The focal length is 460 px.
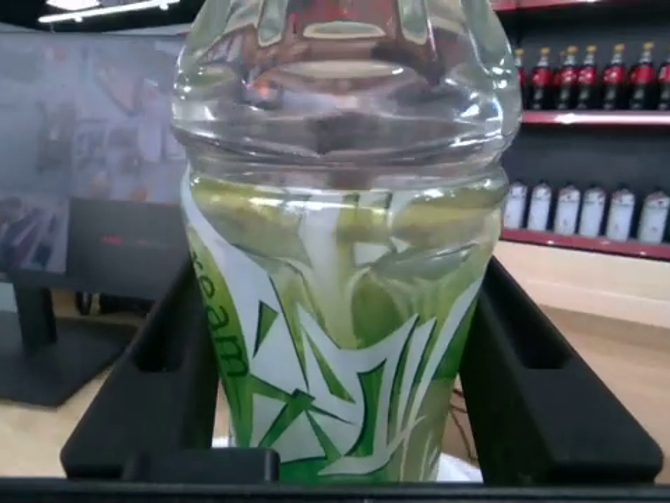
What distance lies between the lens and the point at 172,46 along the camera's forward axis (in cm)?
45.2

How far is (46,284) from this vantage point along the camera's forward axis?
1.546 feet

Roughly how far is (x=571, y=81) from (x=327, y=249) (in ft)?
6.049

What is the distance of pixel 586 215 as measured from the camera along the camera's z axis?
1.660 metres

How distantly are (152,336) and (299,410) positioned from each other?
0.032 m

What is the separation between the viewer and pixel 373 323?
8.2 centimetres

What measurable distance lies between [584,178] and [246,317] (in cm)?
197.1

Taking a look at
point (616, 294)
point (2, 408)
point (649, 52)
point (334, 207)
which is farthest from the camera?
point (649, 52)

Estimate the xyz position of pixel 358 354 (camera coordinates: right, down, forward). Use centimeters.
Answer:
(0.4, 1.9, 8.4)

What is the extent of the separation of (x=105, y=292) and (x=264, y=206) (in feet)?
1.496

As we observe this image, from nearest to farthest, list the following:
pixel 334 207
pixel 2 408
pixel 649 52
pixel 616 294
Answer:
pixel 334 207
pixel 616 294
pixel 2 408
pixel 649 52

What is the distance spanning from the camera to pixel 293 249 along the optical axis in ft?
0.251

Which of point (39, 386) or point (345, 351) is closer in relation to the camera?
point (345, 351)

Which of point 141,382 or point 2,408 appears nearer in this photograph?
point 141,382

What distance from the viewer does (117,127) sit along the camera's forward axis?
46.2 centimetres

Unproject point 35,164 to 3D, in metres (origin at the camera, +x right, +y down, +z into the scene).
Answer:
(-0.328, -0.096, 0.474)

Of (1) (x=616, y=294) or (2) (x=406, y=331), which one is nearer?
(2) (x=406, y=331)

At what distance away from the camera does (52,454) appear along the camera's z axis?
0.377 metres

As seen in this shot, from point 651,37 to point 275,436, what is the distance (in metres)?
2.055

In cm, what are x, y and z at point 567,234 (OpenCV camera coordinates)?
(82.5, -6.2, 169.3)

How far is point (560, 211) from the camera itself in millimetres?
1691

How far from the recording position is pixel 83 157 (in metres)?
0.468

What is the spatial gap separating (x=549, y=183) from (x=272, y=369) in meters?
1.959
